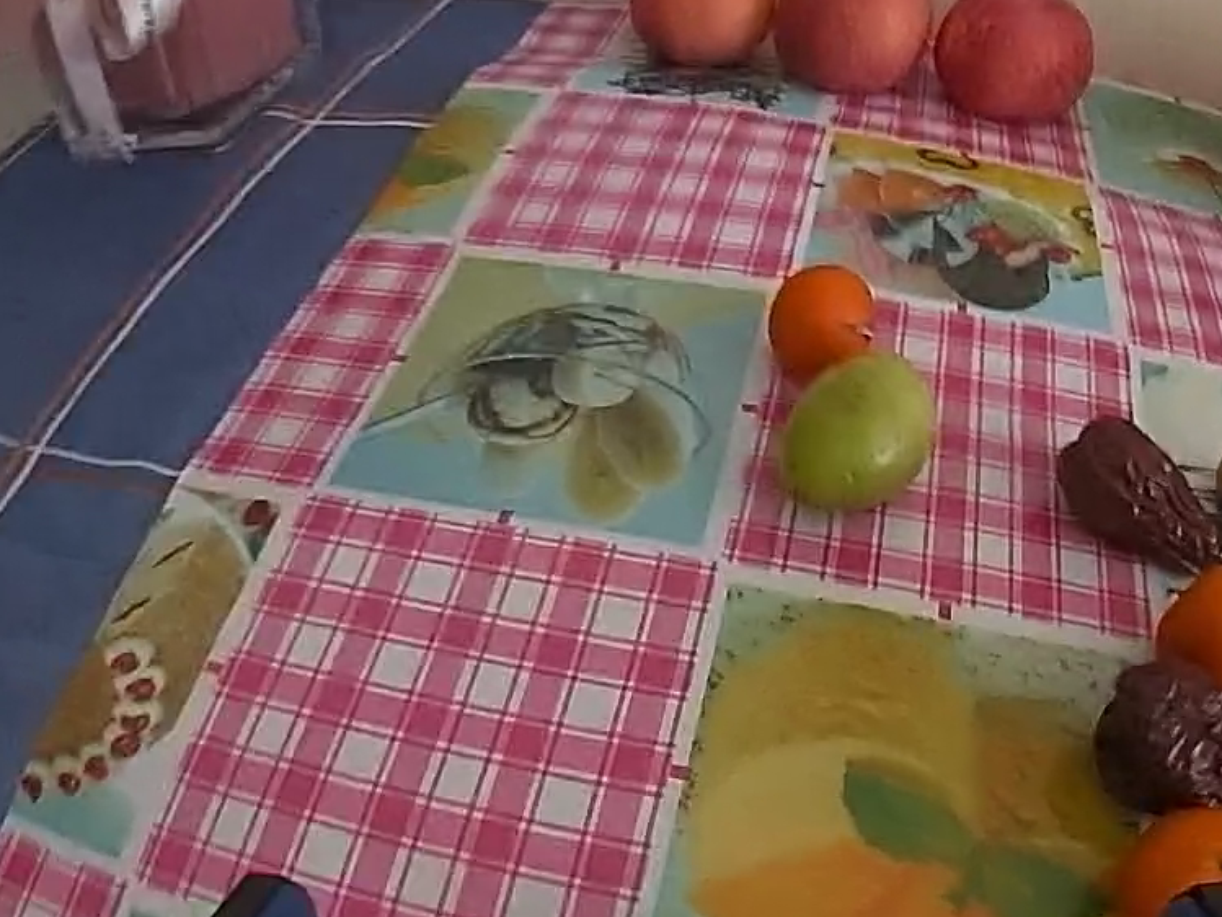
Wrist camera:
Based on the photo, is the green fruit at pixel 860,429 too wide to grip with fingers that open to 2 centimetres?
yes
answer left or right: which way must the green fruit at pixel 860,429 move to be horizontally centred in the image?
left
